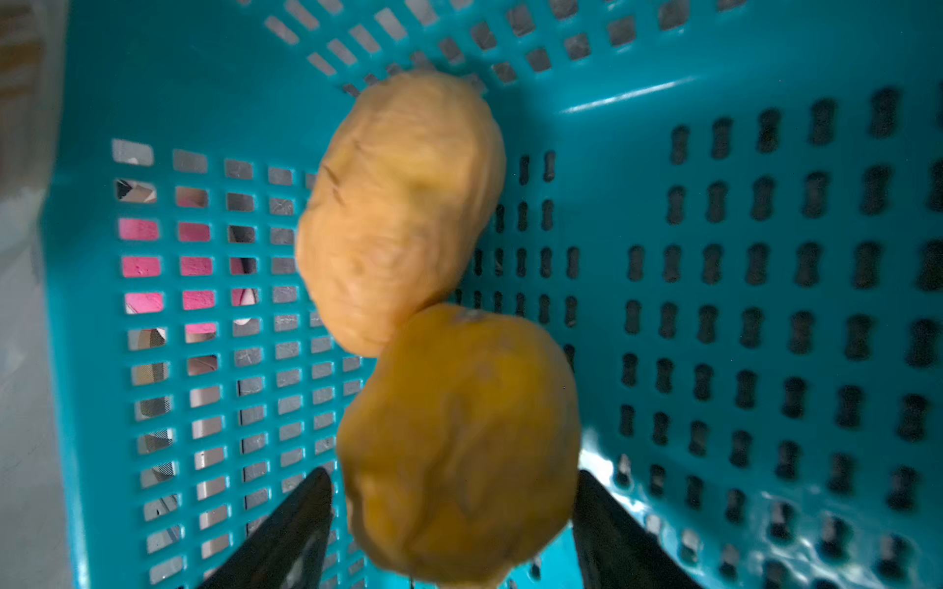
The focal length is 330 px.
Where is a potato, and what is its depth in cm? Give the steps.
Location: (410, 174)
Opposite edges: (333, 335), (460, 79)
Size in the image = sqrt((460 - 333)**2 + (335 - 79)**2) = 286 px
Physical size ~ 7.9 cm
Distance = focal length * physical size / size in the image = 330 * 7.9 / 286 = 9.1 cm
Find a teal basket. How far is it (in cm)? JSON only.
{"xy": [715, 231], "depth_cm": 8.5}
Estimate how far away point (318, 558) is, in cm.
7.1
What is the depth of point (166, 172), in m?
0.110
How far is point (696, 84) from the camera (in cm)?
8.4
